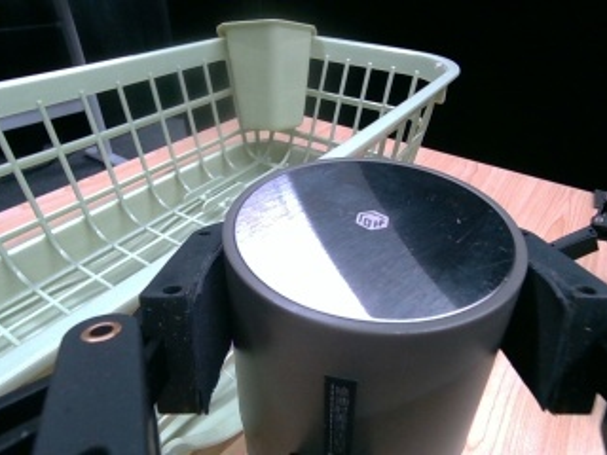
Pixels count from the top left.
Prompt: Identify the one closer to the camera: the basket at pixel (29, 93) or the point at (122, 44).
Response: Should be the basket at pixel (29, 93).

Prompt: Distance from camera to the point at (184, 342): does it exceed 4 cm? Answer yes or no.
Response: Yes.

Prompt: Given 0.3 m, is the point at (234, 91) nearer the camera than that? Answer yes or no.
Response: No.

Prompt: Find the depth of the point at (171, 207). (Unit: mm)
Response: It's 383 mm away.

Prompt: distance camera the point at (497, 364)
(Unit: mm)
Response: Maybe 274 mm.

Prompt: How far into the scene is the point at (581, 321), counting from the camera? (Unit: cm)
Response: The depth is 6.2 cm.

